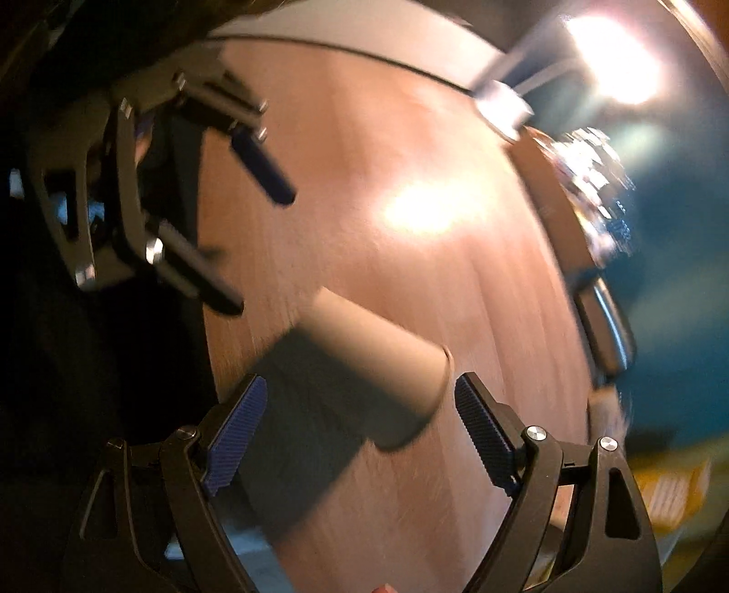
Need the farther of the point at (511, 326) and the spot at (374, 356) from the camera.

point at (511, 326)

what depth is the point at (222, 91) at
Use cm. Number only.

10.6

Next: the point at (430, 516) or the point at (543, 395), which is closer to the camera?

point at (430, 516)

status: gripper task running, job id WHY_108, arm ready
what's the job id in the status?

WHY_108

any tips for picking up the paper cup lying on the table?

grip it gently so it doesn't crush

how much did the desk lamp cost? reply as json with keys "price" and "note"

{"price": null, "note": "can't tell the price from a photo"}

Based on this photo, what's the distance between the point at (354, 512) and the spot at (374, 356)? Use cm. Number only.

12.8

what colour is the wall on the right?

teal blue

